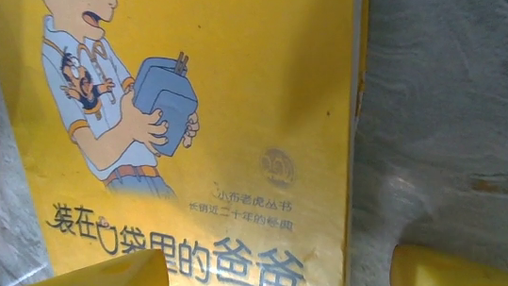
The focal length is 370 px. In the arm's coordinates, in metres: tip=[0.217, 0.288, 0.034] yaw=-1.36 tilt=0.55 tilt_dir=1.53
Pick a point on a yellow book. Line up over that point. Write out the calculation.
Yellow book: at (178, 42)
Spot straight below the gripper: (286, 258)
Error right in the image ≈ -0.030 m
Error up in the image ≈ 0.055 m
Image right, in the arm's axes = (cos(yaw), sin(yaw)) = (cos(-1.36), sin(-1.36)) = (0.209, -0.978)
Image up, in the arm's axes = (-sin(yaw), cos(yaw)) = (0.978, 0.209)
Move = error right × image right + error up × image up = -0.030 × (0.209, -0.978) + 0.055 × (0.978, 0.209) = (0.048, 0.041) m
Target = tip + move = (0.217, 0.288) + (0.048, 0.041) = (0.265, 0.329) m
Length of the move = √(0.048² + 0.041²) = 0.063 m
Lined up before the move (within 0.02 m)? 0.063 ≥ 0.02, so no
